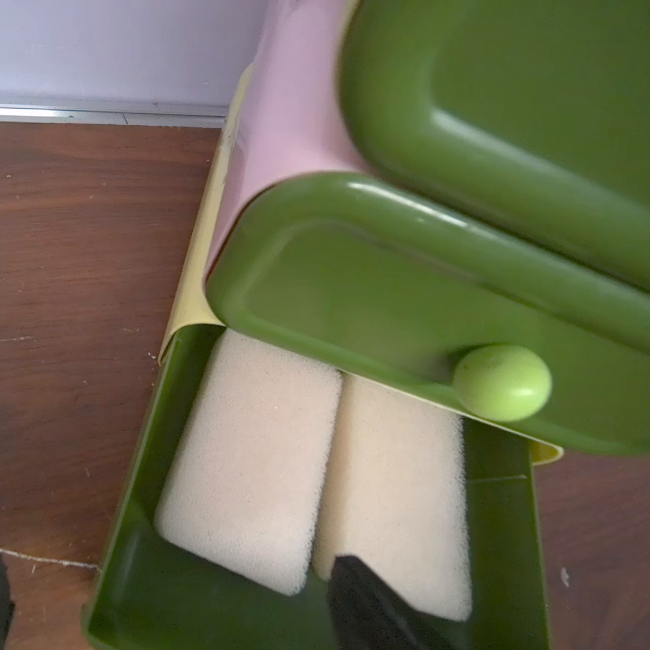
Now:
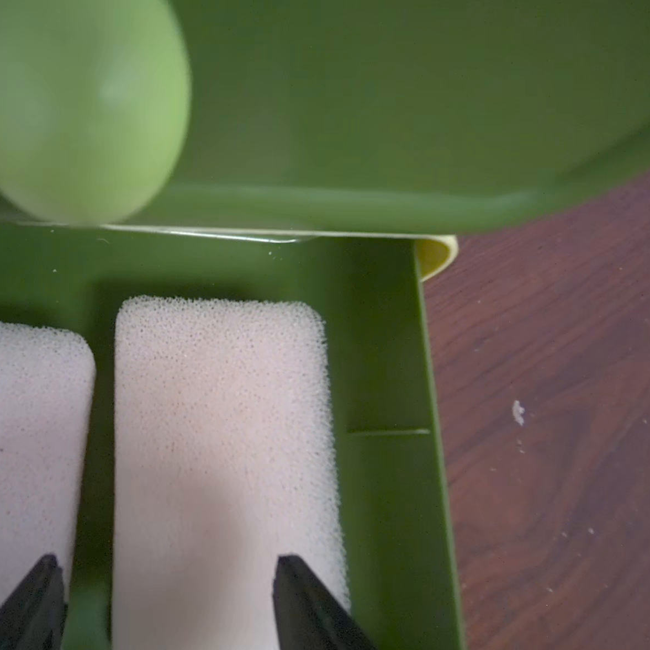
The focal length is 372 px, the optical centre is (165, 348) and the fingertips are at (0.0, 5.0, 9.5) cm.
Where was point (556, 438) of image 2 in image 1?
[591, 607]
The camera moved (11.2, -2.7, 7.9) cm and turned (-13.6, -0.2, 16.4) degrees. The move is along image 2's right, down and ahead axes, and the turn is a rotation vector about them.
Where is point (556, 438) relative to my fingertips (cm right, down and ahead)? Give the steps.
Match in image 1: (591, 607)
Lens distortion: small, but non-square pixels can throw off triangulation
Depth: about 17.0 cm
Right of the camera: about 18.0 cm
Down from the camera: about 3.8 cm
Offset = (right, down, depth) - fingertips = (18.0, 3.8, 17.0) - (0.0, 5.0, 9.5) = (18.0, -1.2, 7.5) cm
Between the fingers? no
